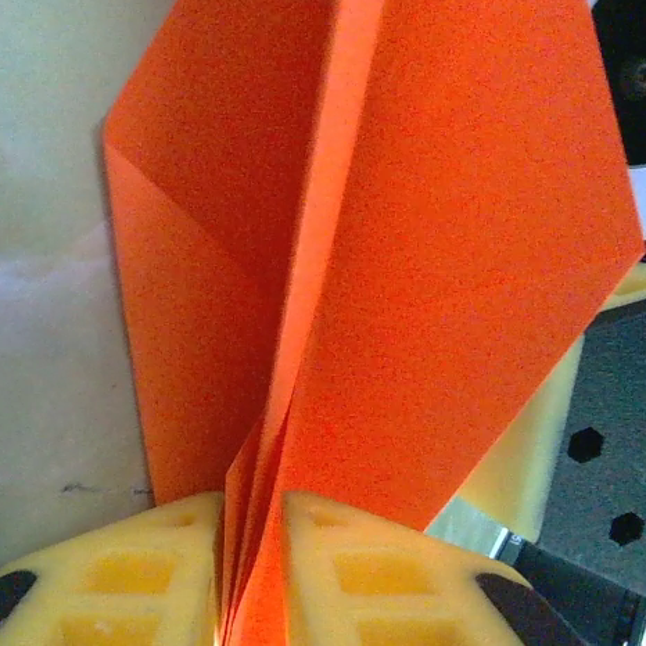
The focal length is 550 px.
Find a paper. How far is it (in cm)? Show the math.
Pixel: (374, 216)
Edge pixels: (127, 328), (642, 249)
Size in pixels = √((642 − 127)² + (328 − 249)²) = 521 px
Physical size ≈ 6.9 cm
Depth = focal length × physical size ÷ size in pixels = 550 × 6.9 ÷ 521 = 7.3 cm
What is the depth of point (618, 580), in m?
0.091
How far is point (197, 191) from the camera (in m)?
0.067
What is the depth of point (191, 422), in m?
0.078
